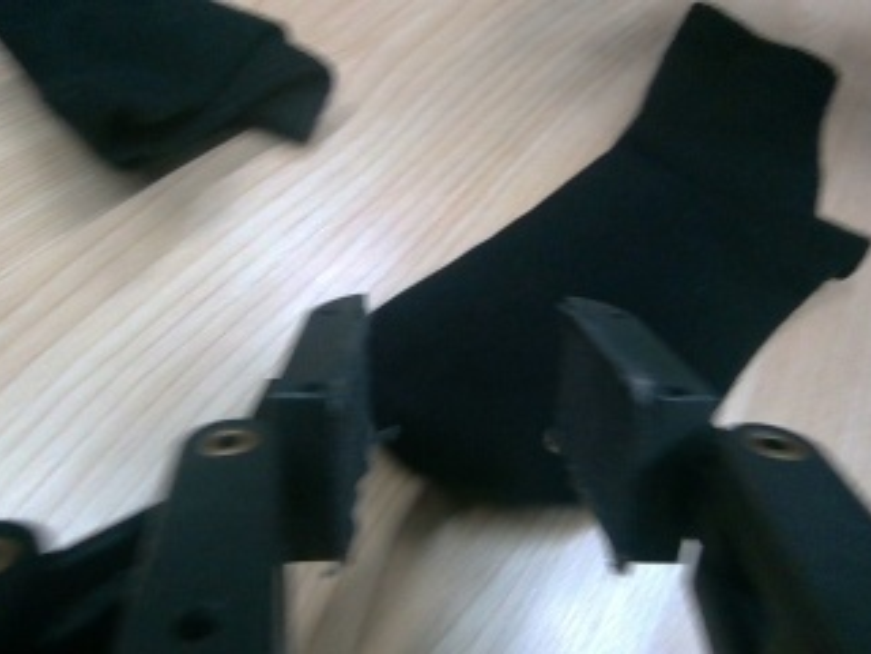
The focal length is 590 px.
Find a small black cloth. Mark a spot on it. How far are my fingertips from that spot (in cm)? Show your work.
Where the fingertips would meet: pixel (464, 361), depth ≈ 11.2 cm
Small black cloth: pixel (681, 235), depth ≈ 19.9 cm
Forward = object depth - fingertip depth = 19.9 - 11.2 = 8.7 cm
Right of the fingertips ≈ 8.2 cm
Down from the fingertips ≈ -3.7 cm
Distance = sqrt(forward^2 + right^2 + down^2) = sqrt(8.7^2 + 8.2^2 + (-3.7)^2) = 12.5 cm
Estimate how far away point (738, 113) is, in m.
0.242
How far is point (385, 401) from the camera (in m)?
0.143
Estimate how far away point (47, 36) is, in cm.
16.5
